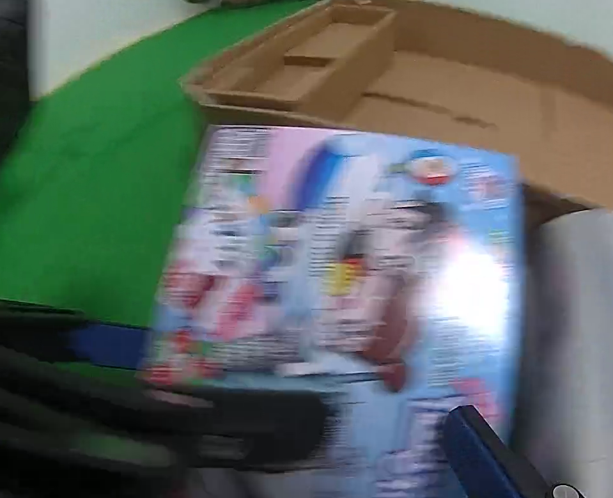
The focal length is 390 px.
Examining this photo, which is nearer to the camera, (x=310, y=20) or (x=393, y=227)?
(x=393, y=227)

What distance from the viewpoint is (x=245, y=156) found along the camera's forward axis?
0.152 m

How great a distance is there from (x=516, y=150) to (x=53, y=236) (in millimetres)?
383

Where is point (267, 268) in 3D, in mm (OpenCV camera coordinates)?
(-13, 6, 129)

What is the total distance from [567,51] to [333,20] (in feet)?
0.894

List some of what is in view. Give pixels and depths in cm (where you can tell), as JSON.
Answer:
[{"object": "colourful printed game box", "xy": [335, 342], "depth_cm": 11.5}, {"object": "open cardboard box", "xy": [508, 111], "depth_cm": 33.2}, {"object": "silver cylinder", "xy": [605, 366]}]

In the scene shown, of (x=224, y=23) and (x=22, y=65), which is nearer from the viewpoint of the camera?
(x=22, y=65)

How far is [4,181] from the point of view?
373 millimetres

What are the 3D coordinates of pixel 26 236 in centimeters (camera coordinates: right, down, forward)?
(-24.0, -1.8, 27.8)

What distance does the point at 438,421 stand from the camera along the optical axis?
9.9cm

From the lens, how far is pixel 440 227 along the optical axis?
126 mm

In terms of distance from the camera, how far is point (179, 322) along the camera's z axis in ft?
0.416

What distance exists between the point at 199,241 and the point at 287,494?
3.56 inches

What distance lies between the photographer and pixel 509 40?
1.195 feet

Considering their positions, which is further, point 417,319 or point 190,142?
point 190,142

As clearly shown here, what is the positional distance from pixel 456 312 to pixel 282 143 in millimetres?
90

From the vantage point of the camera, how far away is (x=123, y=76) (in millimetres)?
535

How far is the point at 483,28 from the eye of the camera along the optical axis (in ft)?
1.217
